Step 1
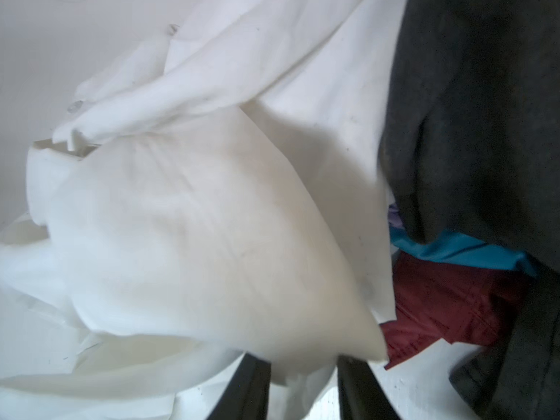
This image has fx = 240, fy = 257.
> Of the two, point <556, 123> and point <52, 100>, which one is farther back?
point <52, 100>
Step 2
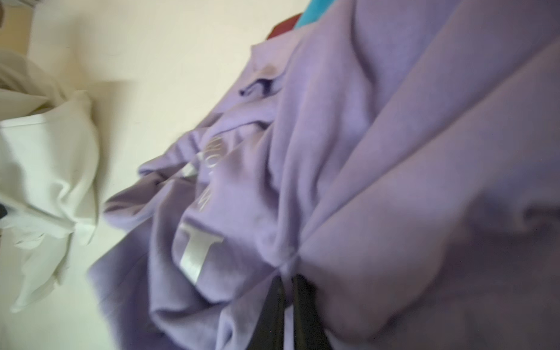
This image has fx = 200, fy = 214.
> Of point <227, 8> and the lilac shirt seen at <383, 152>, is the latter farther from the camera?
Nope
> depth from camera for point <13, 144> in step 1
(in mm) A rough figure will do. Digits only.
292
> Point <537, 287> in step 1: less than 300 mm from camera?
Yep
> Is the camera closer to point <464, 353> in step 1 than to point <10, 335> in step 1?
Yep
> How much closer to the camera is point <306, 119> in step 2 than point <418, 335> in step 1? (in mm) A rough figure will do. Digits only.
92
